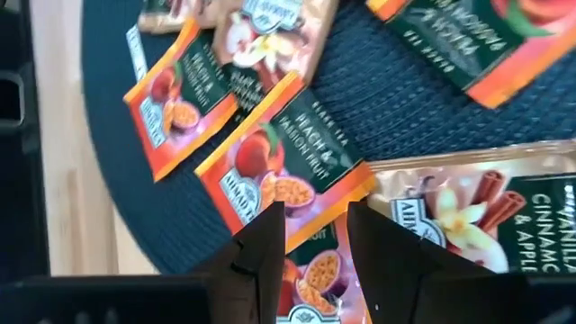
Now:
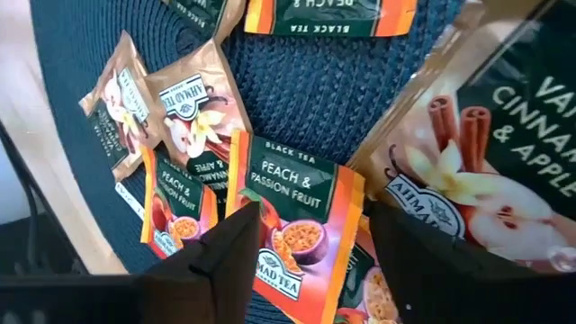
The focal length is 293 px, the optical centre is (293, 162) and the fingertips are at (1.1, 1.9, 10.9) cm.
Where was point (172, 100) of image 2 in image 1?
[255, 4]
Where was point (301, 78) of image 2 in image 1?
[380, 74]
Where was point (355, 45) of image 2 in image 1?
[442, 84]
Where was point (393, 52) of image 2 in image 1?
[465, 112]
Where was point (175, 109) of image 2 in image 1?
[252, 14]
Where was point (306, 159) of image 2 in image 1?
[339, 138]
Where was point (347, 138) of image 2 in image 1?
[381, 146]
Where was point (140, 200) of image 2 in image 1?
[149, 62]
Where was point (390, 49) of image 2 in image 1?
[465, 107]
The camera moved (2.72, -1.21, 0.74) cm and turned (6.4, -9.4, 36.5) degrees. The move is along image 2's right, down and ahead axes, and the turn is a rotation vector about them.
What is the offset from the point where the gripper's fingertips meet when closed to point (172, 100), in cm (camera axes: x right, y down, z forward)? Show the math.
Same point in image 1: (255, 4)
Lens distortion: small
With the camera's turn undone = (255, 4) rotated by (-6.4, 9.4, -36.5) degrees = (231, 81)
Parallax in x = 231 − 172 = 59 px
Pixels from centre = 231 − 293 = -62 px
Depth = (focal length × move right − pixels from centre × move ahead) / parallax = (293 × 2.72 − (-62) × 0.74) / 59 = (796.96 − (-45.88)) / 59 = 842.84 / 59 = 14.3 cm
Right of the camera = (x − centre x) × depth / focal length = (172 − 293) × 14.3 / 293 = -5.9 cm
Down from the camera = (y − centre y) × depth / focal length = (100 − 162) × 14.3 / 293 = -3.0 cm
Offset = (right, down, depth) − fingertips = (-5.9, -3.0, 14.3) − (1.1, 1.9, 10.9) = (-7.0, -4.9, 3.4) cm
Would closing now pinch that exact spot? no
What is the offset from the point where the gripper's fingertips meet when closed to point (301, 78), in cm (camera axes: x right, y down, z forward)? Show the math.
Same point in image 1: (380, 74)
Lens distortion: small
With the camera's turn undone = (380, 74) rotated by (-6.4, 9.4, -36.5) degrees = (366, 54)
Parallax in x = 366 − 301 = 65 px
Pixels from centre = 366 − 293 = 73 px
Depth = (focal length × move right − pixels from centre × move ahead) / parallax = (293 × 2.72 − 73 × 0.74) / 65 = (796.96 − 54.02) / 65 = 742.94 / 65 = 11.4 cm
Right of the camera = (x − centre x) × depth / focal length = (301 − 293) × 11.4 / 293 = 0.3 cm
Down from the camera = (y − centre y) × depth / focal length = (78 − 162) × 11.4 / 293 = -3.3 cm
Offset = (right, down, depth) − fingertips = (0.3, -3.3, 11.4) − (1.1, 1.9, 10.9) = (-0.8, -5.2, 0.5) cm
Would closing now pinch that exact spot? no
